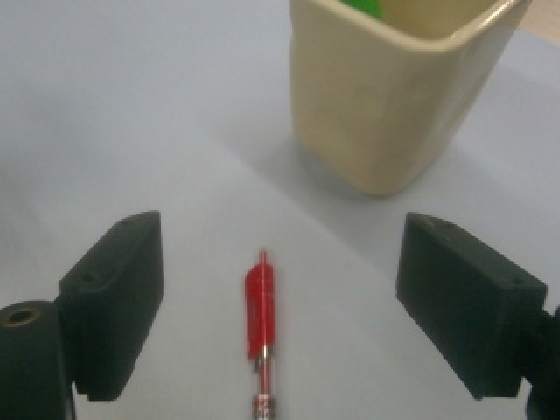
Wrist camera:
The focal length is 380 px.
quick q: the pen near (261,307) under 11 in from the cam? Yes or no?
yes
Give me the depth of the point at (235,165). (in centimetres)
25.7
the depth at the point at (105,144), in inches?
10.6
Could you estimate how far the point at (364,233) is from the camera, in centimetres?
23.1
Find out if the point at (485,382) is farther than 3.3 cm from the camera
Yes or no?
yes
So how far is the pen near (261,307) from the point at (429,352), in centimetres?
8.7
